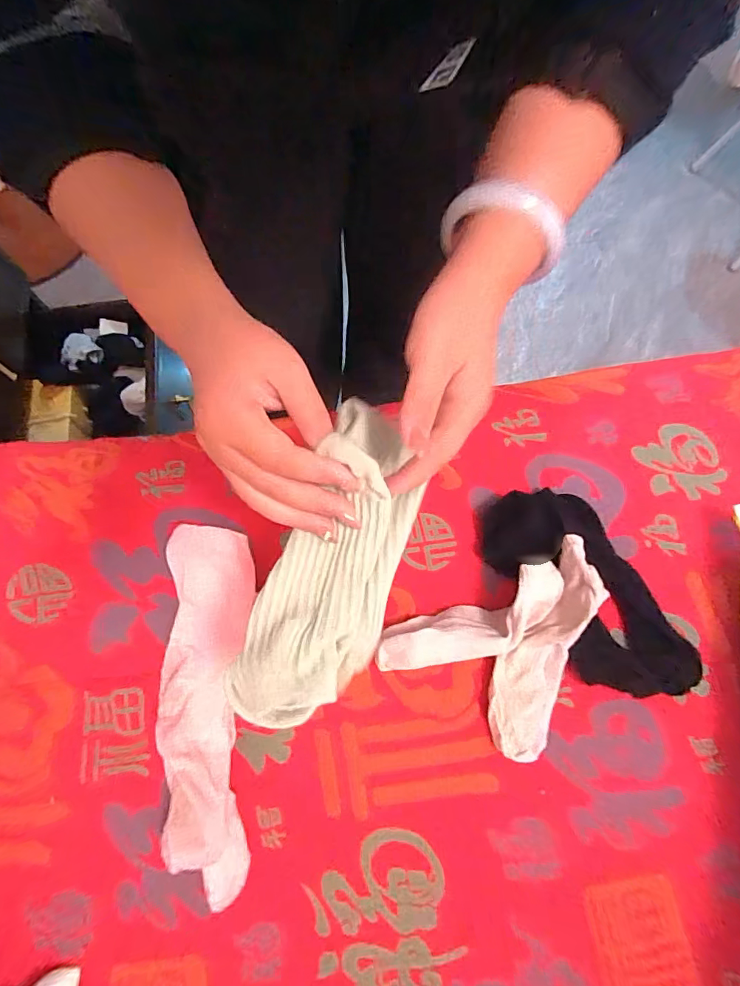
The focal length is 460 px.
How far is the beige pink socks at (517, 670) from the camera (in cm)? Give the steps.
Opposite edges: (598, 573), (489, 731)
Physical size ≈ 15.5 cm
Apparent size = √((598 − 489)² + (731 − 573)²) = 192 px
Distance from the camera = focal length × physical size / apparent size = 460 × 15.5 / 192 = 37.1 cm
